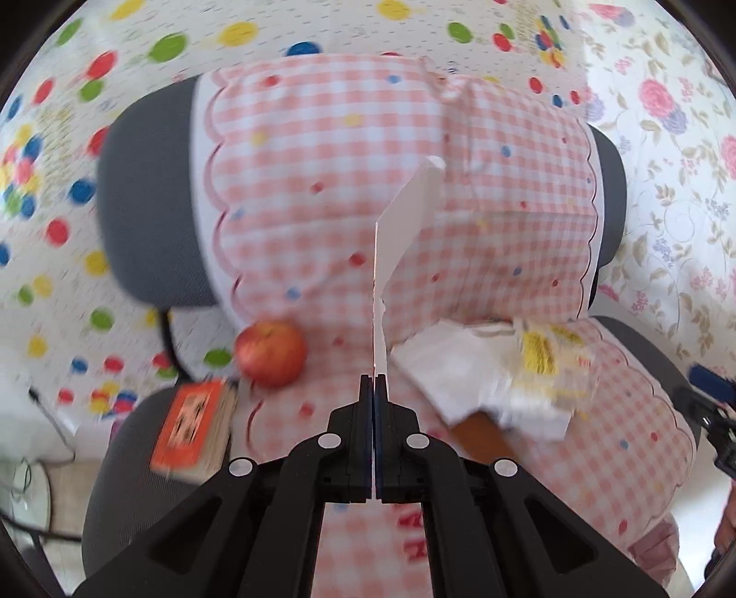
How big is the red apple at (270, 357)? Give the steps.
Actual span ≈ 7.7 cm
Opposite edges: (270, 319), (270, 389)
Span in pixels = 389 - 319 = 70 px
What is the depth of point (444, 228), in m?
0.280
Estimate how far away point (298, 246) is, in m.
0.265
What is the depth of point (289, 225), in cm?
25.4
